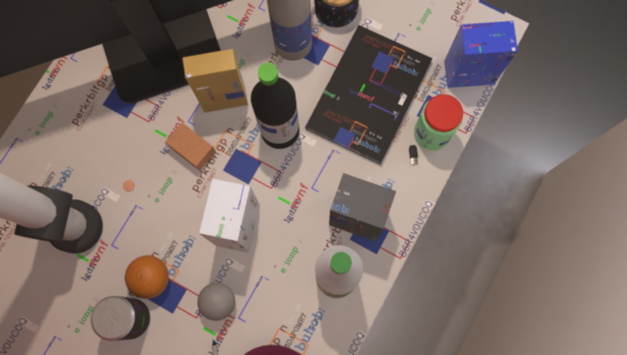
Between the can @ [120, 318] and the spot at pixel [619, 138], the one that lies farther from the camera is the spot at pixel [619, 138].
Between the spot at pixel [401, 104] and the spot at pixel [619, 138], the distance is 1.8 feet.
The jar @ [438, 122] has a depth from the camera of 3.7 feet.
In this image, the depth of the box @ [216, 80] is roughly 3.7 feet.
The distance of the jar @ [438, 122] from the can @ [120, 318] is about 2.1 feet.
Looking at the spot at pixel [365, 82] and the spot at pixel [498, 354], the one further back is the spot at pixel [498, 354].
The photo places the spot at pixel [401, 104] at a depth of 4.1 feet.
